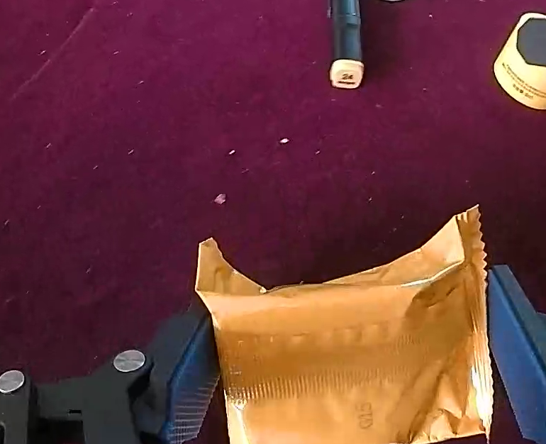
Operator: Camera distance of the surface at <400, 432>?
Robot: 3.9 inches
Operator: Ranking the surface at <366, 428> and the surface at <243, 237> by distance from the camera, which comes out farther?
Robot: the surface at <243, 237>
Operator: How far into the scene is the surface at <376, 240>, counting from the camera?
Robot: 5.7 inches
